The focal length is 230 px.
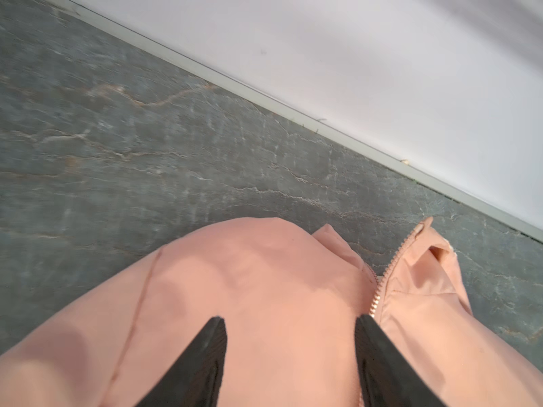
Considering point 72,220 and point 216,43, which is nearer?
point 72,220

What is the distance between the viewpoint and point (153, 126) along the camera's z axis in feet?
0.898

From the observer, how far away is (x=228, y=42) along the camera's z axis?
29.1 centimetres

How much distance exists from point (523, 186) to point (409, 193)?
0.184 metres

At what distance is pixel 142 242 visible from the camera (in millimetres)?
239

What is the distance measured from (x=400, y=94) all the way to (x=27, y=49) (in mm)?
428

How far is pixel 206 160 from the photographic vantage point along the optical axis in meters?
0.276

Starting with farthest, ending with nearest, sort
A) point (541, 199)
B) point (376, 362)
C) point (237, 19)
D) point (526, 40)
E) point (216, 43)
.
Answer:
point (541, 199) → point (216, 43) → point (237, 19) → point (526, 40) → point (376, 362)

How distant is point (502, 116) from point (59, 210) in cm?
48.4

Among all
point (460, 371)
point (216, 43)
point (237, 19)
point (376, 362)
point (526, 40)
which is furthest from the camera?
point (216, 43)

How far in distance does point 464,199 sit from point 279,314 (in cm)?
36.3

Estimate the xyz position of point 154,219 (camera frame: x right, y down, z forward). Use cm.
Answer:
(-12.0, 1.6, 24.7)

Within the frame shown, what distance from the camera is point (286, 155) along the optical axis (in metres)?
0.301

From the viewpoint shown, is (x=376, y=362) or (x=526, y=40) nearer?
(x=376, y=362)

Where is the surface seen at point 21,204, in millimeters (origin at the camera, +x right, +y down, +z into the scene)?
(-230, 0, 227)

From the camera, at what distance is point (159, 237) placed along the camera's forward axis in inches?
9.58

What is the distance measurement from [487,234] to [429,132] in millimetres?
189

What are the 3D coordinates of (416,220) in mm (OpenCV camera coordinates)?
(211, 23, 319)

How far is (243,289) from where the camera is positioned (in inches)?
7.27

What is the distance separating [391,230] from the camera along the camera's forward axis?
305 millimetres

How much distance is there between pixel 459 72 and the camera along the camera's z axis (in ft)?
0.747

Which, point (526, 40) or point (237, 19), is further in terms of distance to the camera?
point (237, 19)

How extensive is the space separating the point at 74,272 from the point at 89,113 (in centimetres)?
15.7
